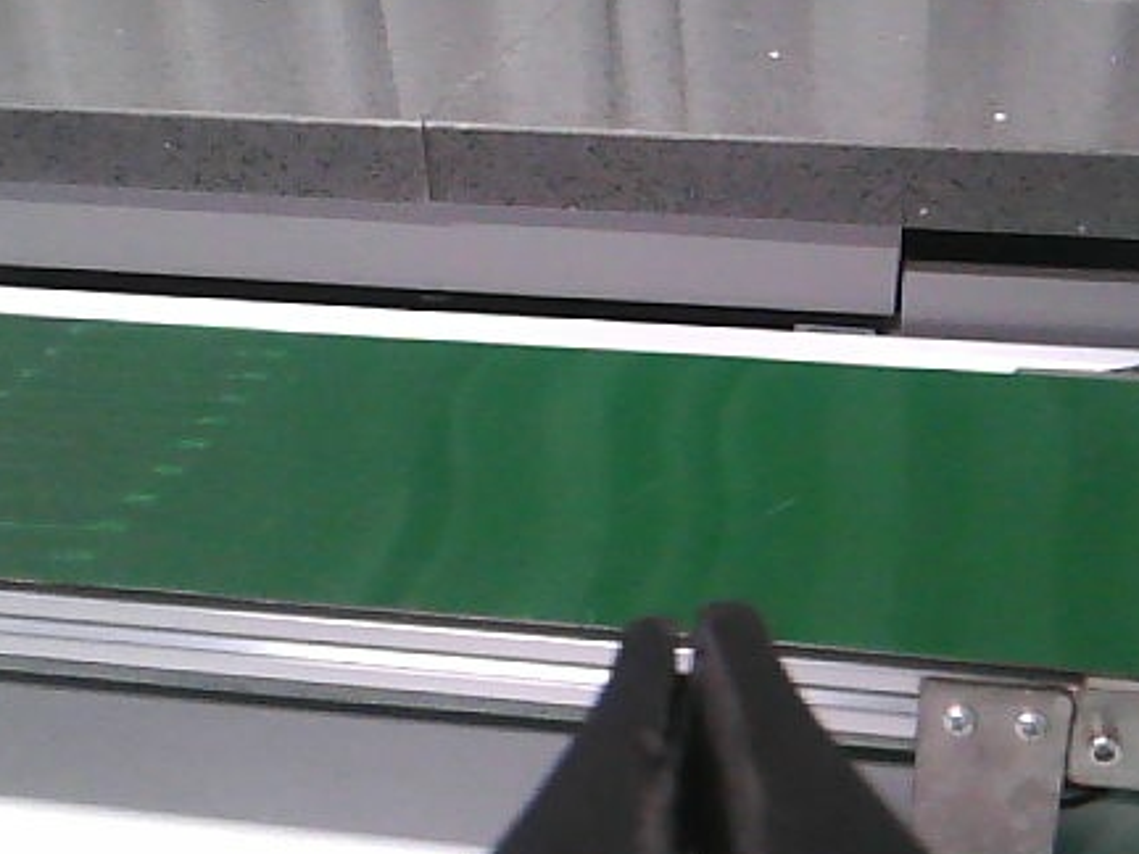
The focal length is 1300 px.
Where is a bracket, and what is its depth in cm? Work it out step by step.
Pixel: (990, 736)
Endpoints: (914, 788), (1059, 803)
Size in pixels = √((1059 − 914)² + (803 − 788)²) = 146 px
Physical size ≈ 3.3 cm
Distance = focal length × physical size ÷ size in pixels = 1300 × 3.3 ÷ 146 = 29.4 cm
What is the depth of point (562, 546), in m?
0.34
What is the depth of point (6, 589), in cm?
32.6
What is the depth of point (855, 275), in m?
0.62
